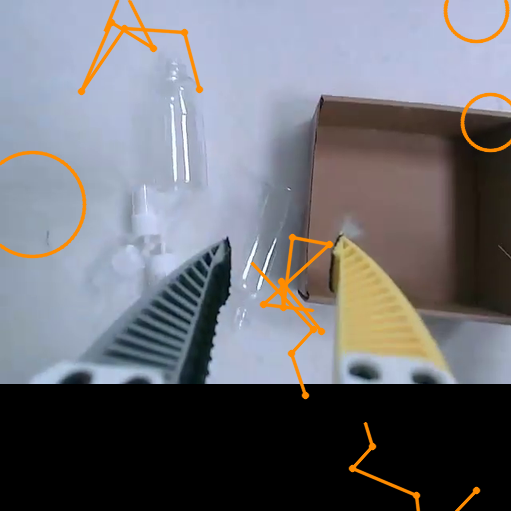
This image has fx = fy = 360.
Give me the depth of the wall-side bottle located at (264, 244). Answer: approx. 30.7 cm
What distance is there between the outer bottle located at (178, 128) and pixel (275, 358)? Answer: approx. 21.1 cm
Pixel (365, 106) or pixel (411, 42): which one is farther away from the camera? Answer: pixel (411, 42)
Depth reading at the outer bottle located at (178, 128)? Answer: approx. 32.3 cm
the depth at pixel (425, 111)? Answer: approx. 28.4 cm
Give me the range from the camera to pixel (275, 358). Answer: approx. 28.9 cm
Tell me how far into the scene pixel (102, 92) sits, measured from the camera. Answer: approx. 32.8 cm
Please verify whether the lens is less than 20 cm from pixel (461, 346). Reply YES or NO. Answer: NO
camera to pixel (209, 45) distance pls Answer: approx. 33.9 cm
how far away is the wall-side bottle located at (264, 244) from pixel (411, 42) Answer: approx. 23.8 cm
